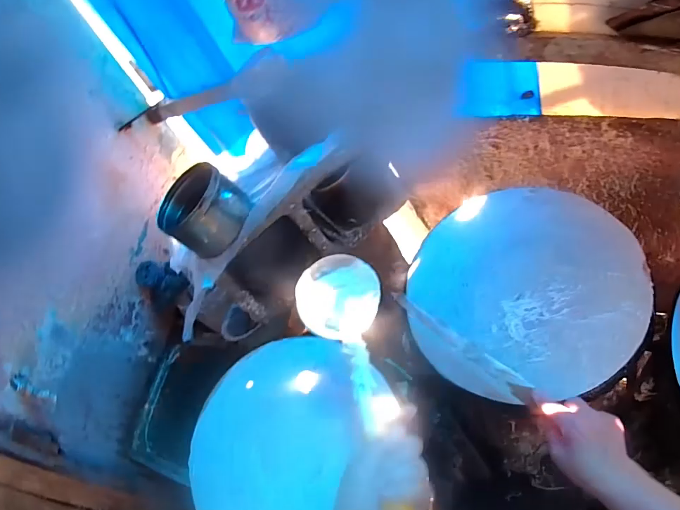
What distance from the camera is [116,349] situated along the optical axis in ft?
3.20

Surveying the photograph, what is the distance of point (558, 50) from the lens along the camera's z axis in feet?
1.82

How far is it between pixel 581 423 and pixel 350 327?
0.28 m

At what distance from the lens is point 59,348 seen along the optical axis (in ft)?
2.71

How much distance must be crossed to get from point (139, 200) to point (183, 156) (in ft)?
0.64

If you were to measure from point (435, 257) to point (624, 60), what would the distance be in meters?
0.44

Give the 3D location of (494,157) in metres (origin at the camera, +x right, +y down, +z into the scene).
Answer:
(0.309, -0.211, 0.842)

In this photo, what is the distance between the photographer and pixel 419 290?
0.64 meters

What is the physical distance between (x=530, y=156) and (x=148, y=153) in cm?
91.9

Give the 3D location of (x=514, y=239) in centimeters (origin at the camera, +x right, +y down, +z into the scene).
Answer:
(26.4, -2.9, 62.6)

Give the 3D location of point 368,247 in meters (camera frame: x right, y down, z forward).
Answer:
(0.058, -0.016, 0.886)

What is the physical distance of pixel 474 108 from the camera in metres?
0.75

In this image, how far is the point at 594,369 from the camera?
1.543 ft

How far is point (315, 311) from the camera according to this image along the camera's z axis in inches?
19.87

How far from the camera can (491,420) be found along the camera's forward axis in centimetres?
87.3

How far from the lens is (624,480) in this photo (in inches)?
12.21

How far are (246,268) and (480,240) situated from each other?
406 mm

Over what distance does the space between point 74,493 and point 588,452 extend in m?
1.22
